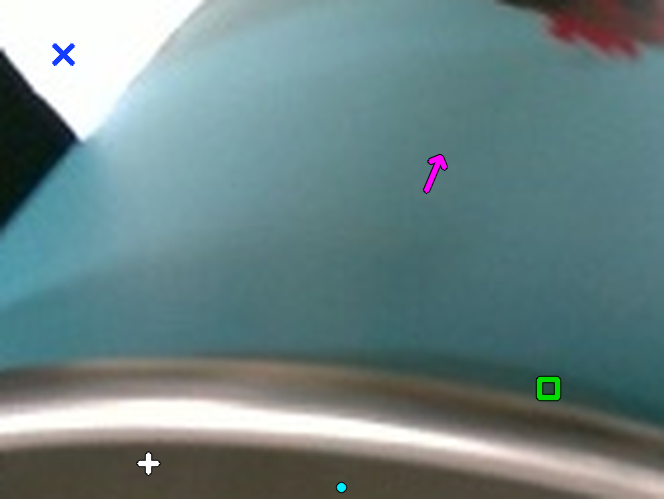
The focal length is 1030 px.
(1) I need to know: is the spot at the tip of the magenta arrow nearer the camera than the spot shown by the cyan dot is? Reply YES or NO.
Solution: YES
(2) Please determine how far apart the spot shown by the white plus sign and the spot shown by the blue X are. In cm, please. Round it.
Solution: 10cm
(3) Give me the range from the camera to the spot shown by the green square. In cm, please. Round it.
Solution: 4cm
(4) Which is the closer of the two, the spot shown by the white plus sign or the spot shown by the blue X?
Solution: The spot shown by the white plus sign
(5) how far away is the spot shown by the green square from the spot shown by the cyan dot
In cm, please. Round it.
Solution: 7cm
